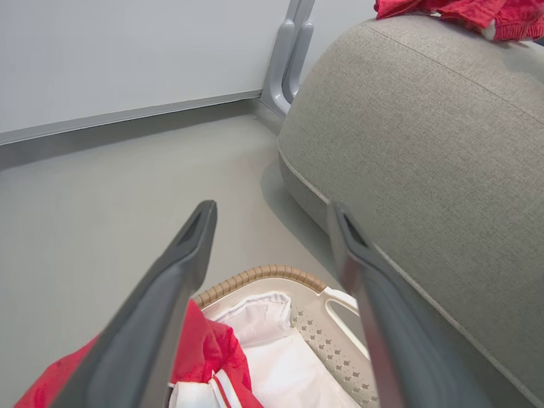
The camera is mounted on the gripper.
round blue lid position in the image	Not in the image
